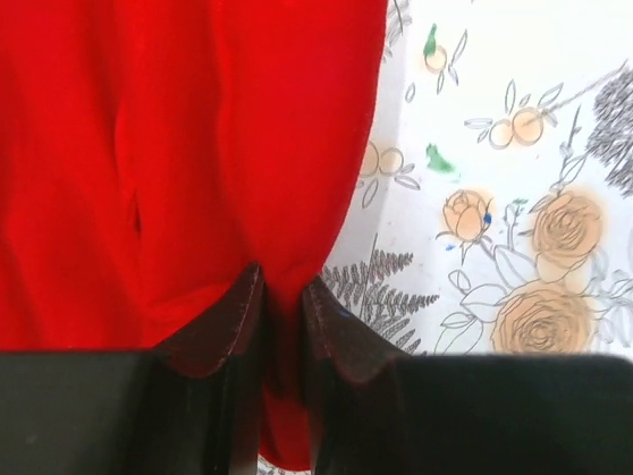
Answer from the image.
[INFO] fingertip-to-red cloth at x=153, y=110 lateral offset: left: 4cm
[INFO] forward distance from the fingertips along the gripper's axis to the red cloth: 4cm
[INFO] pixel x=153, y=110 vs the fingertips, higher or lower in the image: higher
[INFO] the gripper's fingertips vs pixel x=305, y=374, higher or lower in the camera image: higher
